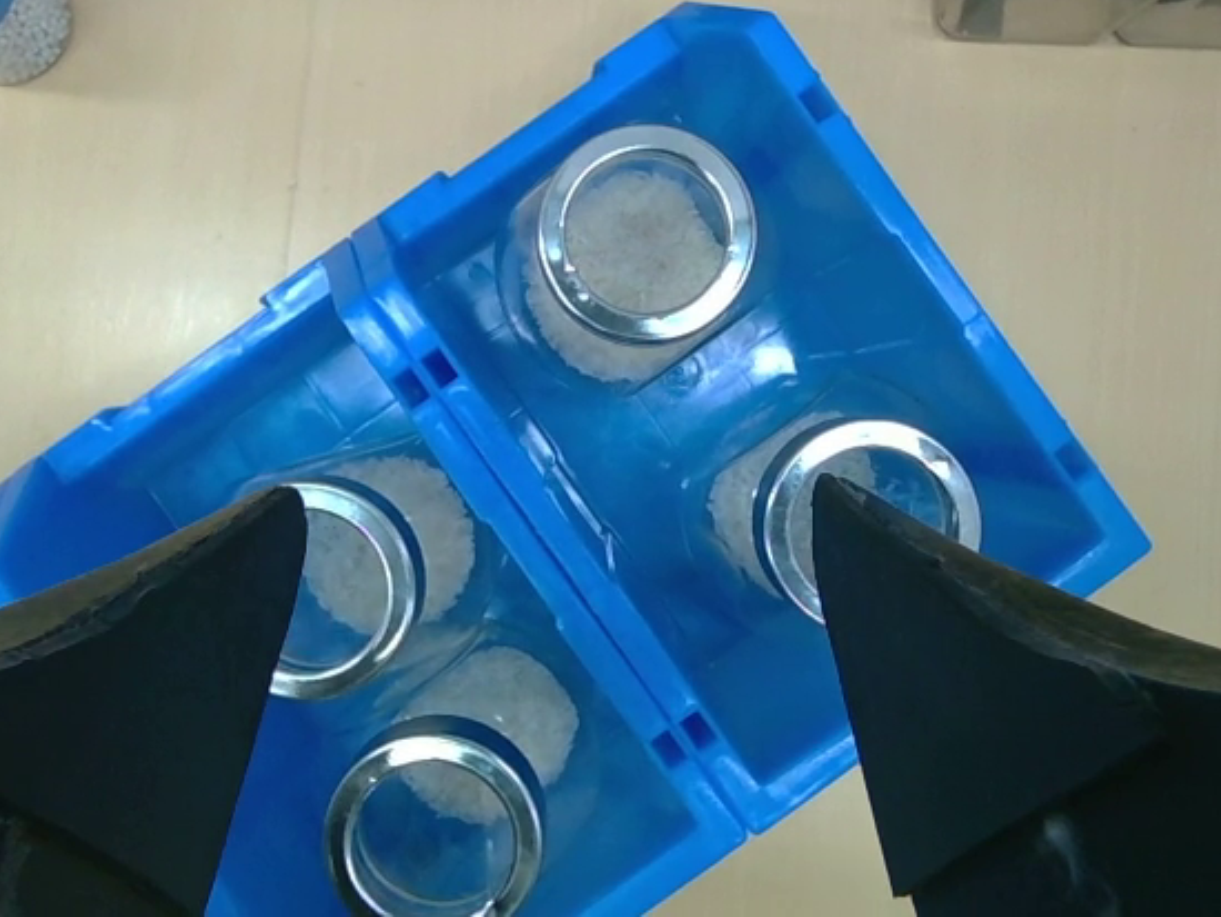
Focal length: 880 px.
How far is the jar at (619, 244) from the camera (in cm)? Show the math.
Real span ≈ 6.7 cm
Edge pixels: (553, 174), (704, 334)
Apparent span = √((704 − 553)² + (334 − 174)²) = 220 px
Distance from the camera = focal length × real span ÷ apparent span = 880 × 6.7 ÷ 220 = 26.8 cm
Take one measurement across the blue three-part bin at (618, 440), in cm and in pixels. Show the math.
Real span ≈ 24.2 cm
Edge pixels: (288, 280), (708, 868)
Apparent span = √((708 − 288)² + (868 − 280)²) = 723 px
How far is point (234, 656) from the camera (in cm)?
12.4
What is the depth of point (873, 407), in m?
0.34
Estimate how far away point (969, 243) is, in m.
0.38
